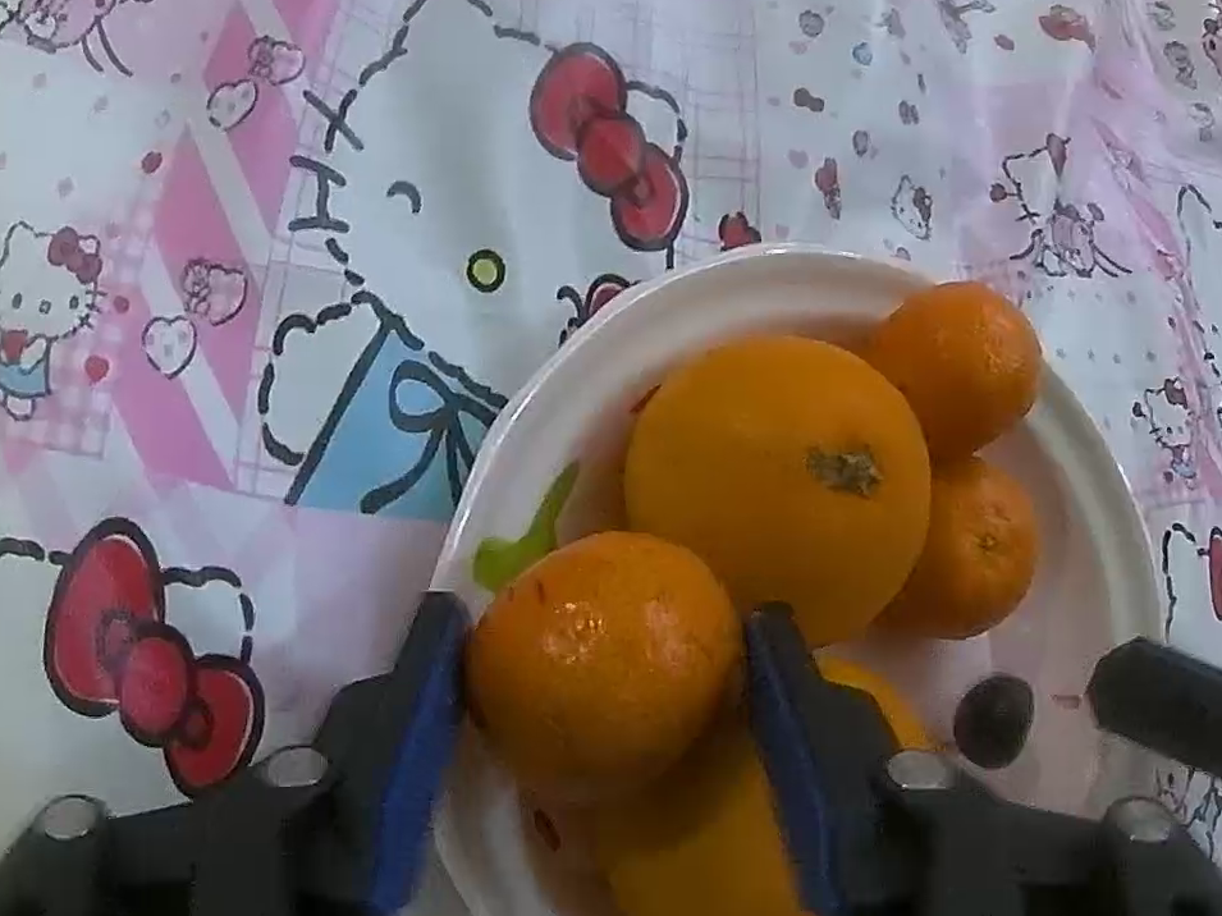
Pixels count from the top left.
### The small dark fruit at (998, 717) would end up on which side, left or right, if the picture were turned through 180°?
Left.

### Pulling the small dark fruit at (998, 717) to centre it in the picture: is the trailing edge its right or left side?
Right.

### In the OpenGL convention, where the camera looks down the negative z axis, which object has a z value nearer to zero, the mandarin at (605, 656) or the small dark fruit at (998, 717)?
The mandarin.

